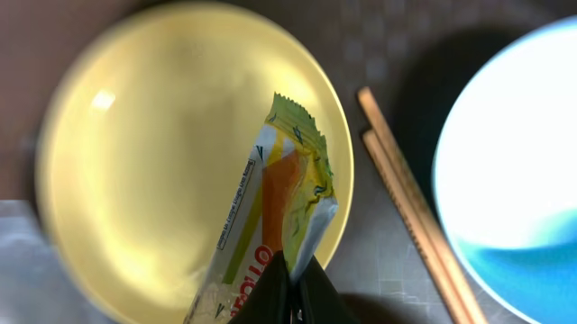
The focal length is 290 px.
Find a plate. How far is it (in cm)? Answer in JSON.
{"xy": [167, 89], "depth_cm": 18.2}
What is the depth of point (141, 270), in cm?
17.9
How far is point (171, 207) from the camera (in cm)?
18.3
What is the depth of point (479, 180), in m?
0.15
